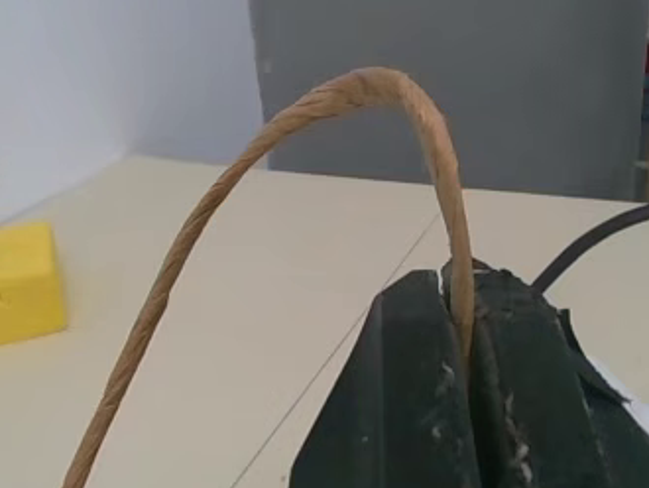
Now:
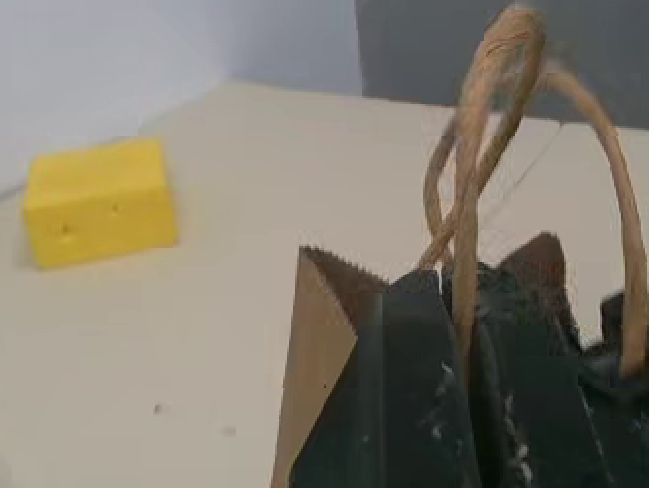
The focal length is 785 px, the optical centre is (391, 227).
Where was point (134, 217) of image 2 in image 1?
[20, 303]
